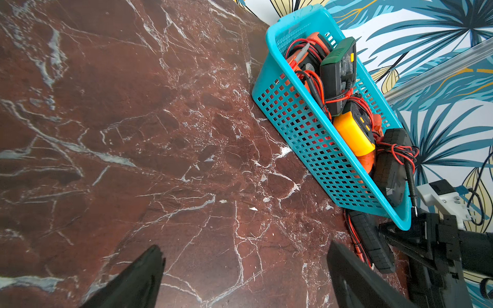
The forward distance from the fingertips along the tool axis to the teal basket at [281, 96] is 21.1 cm.
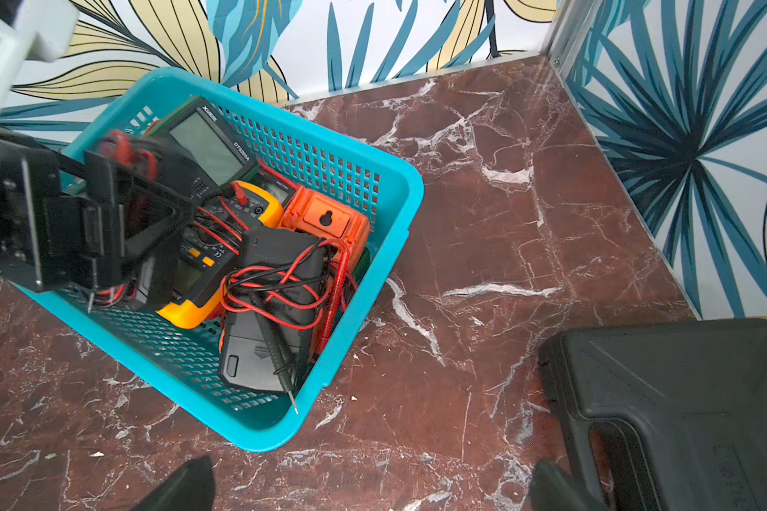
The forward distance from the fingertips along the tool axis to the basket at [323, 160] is 30.8 cm.
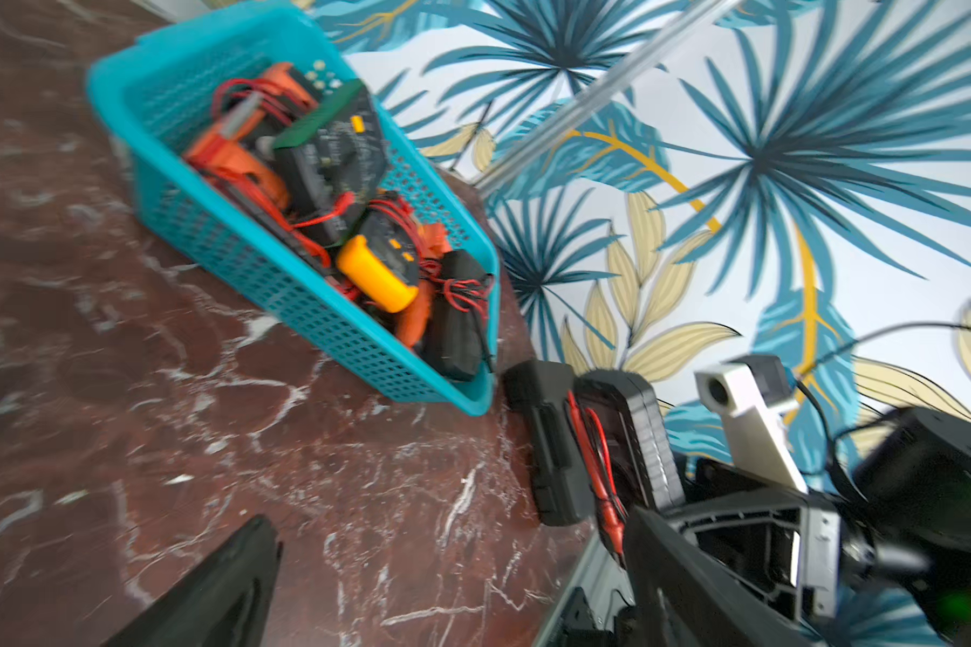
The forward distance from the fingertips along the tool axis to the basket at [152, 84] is 19.7 cm.
